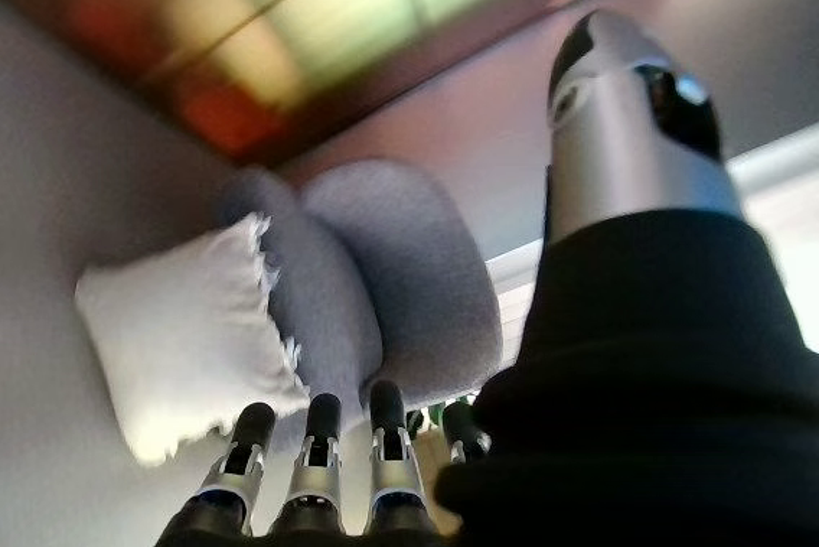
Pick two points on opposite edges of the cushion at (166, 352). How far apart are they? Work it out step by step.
Actual size ≈ 34.8 cm
Edges: (104, 373), (272, 317)
Size in pixels = √((272 − 104)² + (373 − 317)²) = 177 px
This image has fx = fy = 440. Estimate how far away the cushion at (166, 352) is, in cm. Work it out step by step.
Depth = focal length × actual size ÷ size in pixels = 440 × 34.8 ÷ 177 = 86.5 cm
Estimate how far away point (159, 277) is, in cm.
85.8
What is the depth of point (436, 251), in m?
1.455
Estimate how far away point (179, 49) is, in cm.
127.5
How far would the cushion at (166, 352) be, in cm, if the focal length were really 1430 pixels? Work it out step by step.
Depth = focal length × actual size ÷ size in pixels = 1430 × 34.8 ÷ 177 = 281.2 cm
